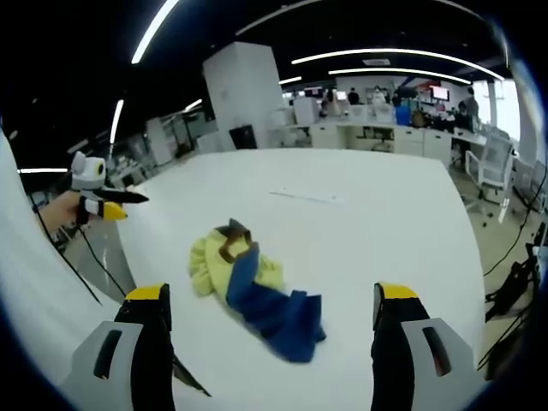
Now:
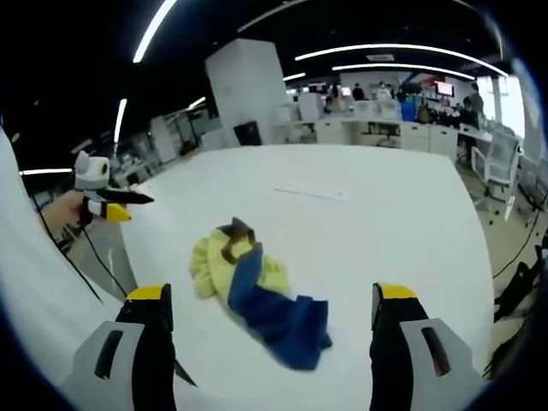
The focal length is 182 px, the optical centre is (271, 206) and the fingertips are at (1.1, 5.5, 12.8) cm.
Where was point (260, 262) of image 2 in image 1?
[256, 261]
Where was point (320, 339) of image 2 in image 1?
[315, 332]
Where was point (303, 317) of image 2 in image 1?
[298, 311]
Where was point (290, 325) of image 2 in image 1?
[286, 319]
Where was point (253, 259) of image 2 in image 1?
[250, 258]
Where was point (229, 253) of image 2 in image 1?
[226, 252]
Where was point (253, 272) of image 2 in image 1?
[249, 270]
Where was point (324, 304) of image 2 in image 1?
[318, 298]
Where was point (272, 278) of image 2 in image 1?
[268, 276]
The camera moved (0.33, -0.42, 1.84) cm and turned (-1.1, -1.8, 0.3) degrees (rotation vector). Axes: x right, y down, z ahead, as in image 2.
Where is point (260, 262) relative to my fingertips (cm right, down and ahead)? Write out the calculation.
Match in image 1: (256, 261)
Lens distortion: small
Without the rotation = (256, 261) rotated by (1.1, 1.8, -0.3) degrees = (262, 257)
Disparity in y = 257 - 262 = -5 px, too small to triangulate
Estimated depth ≈ 30.3 cm
Right of the camera ≈ -1.9 cm
Down from the camera ≈ 9.7 cm
Offset = (right, down, depth) - fingertips = (-1.9, 9.7, 30.3) - (1.1, 5.5, 12.8) = (-3.0, 4.2, 17.5) cm
Between the fingers? no
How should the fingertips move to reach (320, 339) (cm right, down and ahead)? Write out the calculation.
Match in image 1: (315, 332)
Lens distortion: too large to triangulate
Estimated depth ≈ 19.2 cm
Right of the camera ≈ 6.7 cm
Down from the camera ≈ 18.1 cm
Offset = (right, down, depth) - fingertips = (6.7, 18.1, 19.2) - (1.1, 5.5, 12.8) = (5.6, 12.6, 6.4) cm
Between the fingers? no
